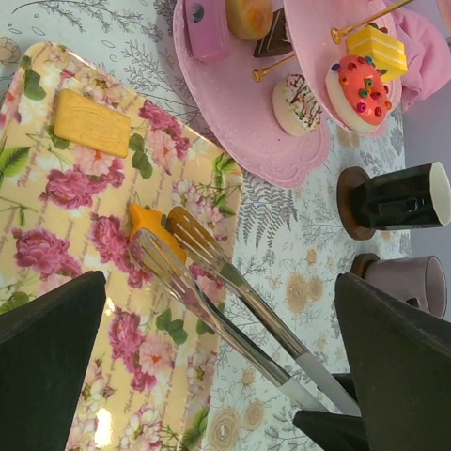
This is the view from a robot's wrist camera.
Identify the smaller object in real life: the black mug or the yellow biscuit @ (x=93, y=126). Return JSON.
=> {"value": "yellow biscuit"}
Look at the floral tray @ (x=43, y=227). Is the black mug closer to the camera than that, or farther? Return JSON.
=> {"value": "farther"}
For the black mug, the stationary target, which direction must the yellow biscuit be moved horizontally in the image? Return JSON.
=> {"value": "right"}
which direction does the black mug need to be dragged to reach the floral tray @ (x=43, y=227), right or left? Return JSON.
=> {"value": "left"}
